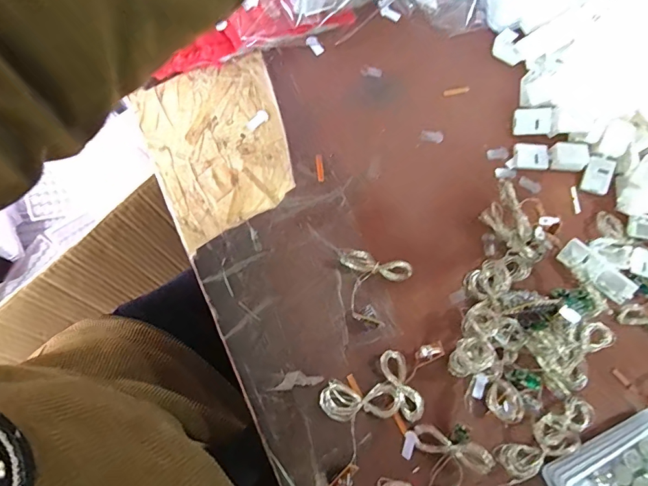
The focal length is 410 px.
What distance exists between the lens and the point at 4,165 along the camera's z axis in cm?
20.7

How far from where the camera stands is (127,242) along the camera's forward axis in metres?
0.555

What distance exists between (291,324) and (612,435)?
0.230m

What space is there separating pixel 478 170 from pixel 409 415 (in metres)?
0.192

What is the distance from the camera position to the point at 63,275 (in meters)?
0.513

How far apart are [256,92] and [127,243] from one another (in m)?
0.331

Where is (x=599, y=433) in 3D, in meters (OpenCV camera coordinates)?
(0.190, 0.131, 0.286)

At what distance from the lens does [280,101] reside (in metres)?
0.330

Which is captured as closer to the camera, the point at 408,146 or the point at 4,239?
the point at 408,146

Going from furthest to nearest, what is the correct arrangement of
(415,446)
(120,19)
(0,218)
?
(0,218), (415,446), (120,19)

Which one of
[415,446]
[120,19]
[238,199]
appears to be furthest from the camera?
[238,199]

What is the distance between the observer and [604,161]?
323 mm

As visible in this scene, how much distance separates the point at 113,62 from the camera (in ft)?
0.729

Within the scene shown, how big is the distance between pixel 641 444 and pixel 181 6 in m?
0.382

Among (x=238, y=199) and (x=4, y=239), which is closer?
(x=238, y=199)

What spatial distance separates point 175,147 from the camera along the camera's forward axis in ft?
1.037

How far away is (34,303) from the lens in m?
0.502

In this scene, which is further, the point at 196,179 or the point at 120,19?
the point at 196,179

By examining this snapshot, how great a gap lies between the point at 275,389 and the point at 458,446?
0.126m

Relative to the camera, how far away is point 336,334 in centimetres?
29.5

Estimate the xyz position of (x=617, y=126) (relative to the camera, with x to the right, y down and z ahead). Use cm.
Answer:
(22.4, -8.9, 31.6)

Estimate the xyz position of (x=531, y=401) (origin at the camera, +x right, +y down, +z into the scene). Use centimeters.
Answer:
(14.1, 10.8, 28.1)

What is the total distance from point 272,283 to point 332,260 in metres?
0.047
